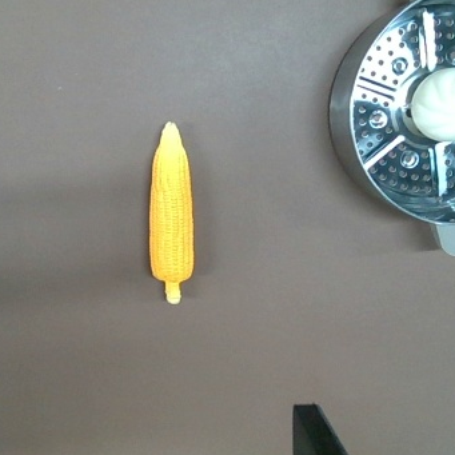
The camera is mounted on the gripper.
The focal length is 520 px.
After turning this image a quarter turn clockwise, is the yellow-orange corn above or below the white bun?
above

Suppose the picture is shown in a mirror. Does the white bun then appear on the right?
no

In pixel coordinates with the origin at the top-left and y increasing downward, which has the smaller y value: the white bun or the yellow-orange corn?
the white bun

